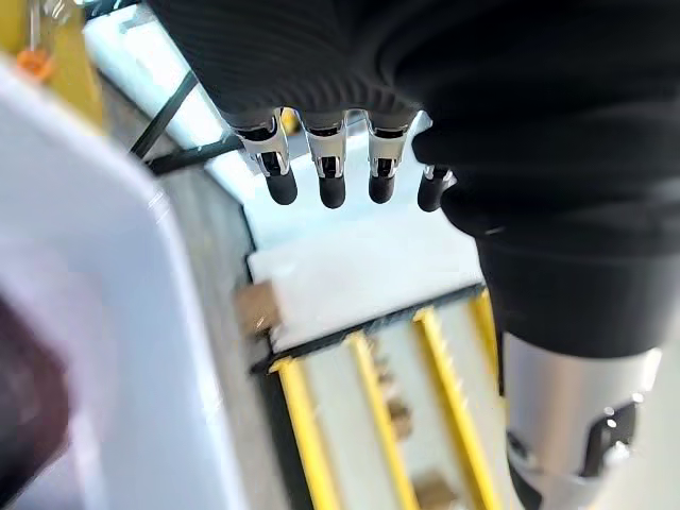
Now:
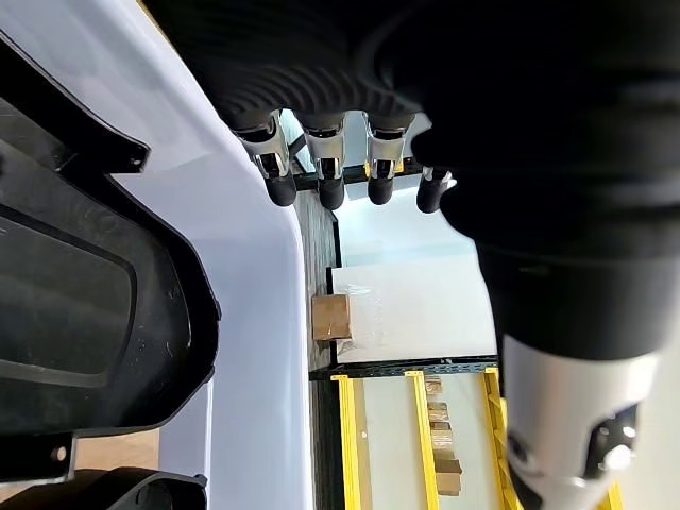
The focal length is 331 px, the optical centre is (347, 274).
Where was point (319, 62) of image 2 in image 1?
on the gripper
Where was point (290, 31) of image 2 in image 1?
on the gripper
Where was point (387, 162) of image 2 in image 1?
on the gripper
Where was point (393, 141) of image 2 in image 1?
on the gripper
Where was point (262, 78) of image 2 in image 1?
on the gripper
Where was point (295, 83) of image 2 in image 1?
on the gripper
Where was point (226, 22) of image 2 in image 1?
on the gripper
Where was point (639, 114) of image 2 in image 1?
on the gripper
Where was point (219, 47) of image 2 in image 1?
on the gripper
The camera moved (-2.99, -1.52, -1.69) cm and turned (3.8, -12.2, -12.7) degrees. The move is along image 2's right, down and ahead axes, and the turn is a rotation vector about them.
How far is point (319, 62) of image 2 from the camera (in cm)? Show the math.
Same point in image 1: it moves with the camera, so can't triangulate
Depth ≈ 7.1 cm
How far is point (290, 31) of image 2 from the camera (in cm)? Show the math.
Same point in image 1: it moves with the camera, so can't triangulate
Depth ≈ 6.5 cm
